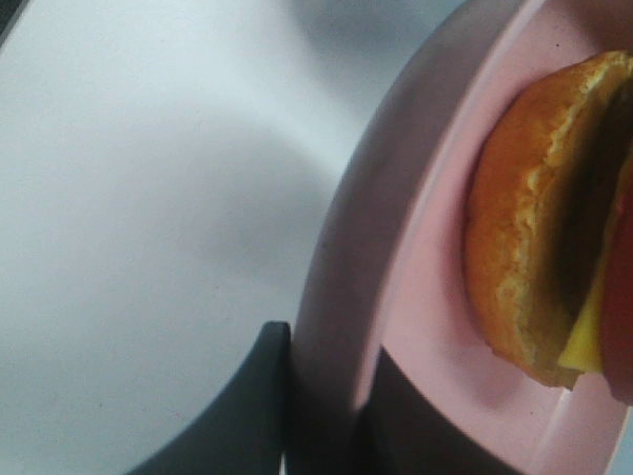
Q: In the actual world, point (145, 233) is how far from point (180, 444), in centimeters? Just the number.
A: 21.4
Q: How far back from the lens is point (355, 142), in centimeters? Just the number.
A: 36.3
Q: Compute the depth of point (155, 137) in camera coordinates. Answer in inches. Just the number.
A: 10.4
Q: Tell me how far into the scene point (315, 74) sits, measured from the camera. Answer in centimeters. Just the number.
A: 32.7
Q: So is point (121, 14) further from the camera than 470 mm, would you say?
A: no
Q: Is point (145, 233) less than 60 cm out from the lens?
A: yes
